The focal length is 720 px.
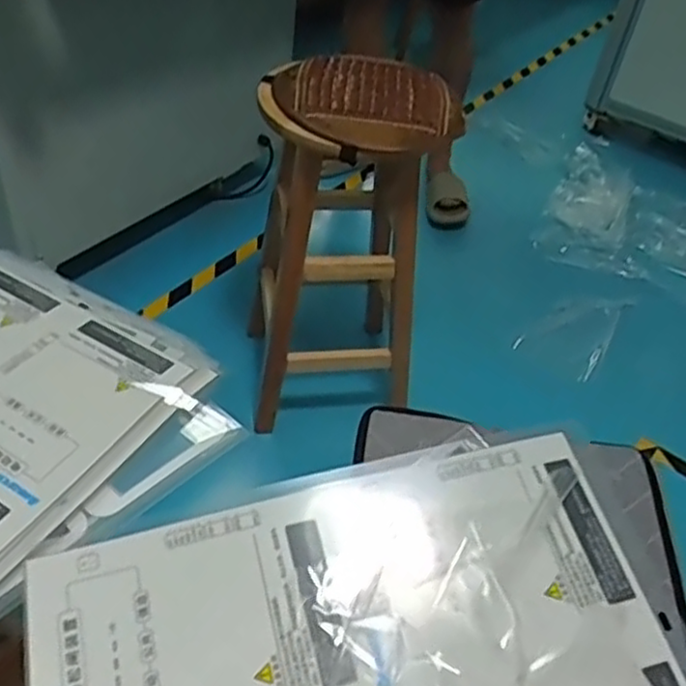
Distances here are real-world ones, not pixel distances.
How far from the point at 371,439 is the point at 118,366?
1.021 feet

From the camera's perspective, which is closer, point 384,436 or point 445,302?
point 384,436

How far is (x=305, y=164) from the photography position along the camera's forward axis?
1.063 metres

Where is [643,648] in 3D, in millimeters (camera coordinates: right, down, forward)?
(182, 185, 436)

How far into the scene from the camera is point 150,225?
188.9 centimetres

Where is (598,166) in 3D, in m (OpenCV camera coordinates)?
(0.723, -0.499, 2.036)

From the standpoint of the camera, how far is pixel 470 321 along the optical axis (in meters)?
1.875

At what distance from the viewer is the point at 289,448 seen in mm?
1367

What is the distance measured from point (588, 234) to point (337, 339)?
2.625 ft

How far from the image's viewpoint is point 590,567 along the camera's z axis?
465mm

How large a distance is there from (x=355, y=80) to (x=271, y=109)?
15.2 centimetres

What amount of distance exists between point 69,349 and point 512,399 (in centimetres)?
147.8

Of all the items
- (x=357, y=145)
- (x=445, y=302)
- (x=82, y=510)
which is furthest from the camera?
(x=445, y=302)

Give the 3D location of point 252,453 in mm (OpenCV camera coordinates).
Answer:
(-172, 211, 1371)

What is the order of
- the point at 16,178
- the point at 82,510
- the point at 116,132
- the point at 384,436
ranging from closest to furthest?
1. the point at 82,510
2. the point at 384,436
3. the point at 16,178
4. the point at 116,132

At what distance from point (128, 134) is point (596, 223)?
123.3 cm

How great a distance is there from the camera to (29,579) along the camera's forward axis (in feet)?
1.448

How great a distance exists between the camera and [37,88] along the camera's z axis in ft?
4.257

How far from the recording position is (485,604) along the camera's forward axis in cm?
44.5

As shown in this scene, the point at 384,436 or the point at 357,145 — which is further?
the point at 357,145

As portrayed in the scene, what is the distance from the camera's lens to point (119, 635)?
42.8cm

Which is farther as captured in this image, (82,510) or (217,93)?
(217,93)

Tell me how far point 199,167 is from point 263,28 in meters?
0.378
